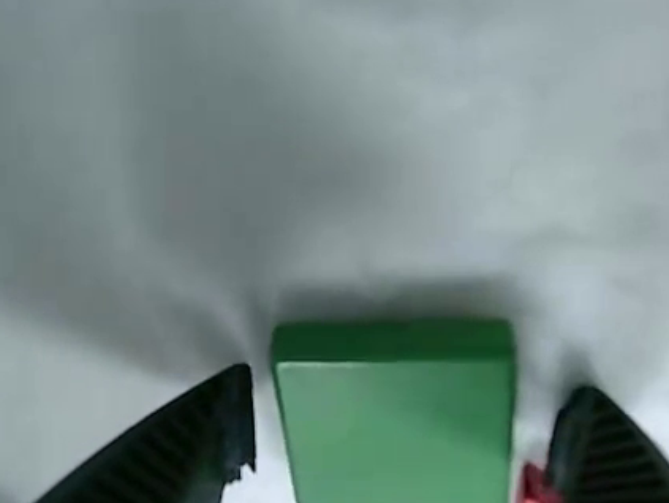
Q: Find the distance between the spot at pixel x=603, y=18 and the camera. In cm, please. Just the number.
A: 9.7
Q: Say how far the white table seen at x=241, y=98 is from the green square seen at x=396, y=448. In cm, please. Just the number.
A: 6.5
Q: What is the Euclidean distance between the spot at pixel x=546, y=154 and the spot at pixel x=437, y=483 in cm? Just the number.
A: 6.0
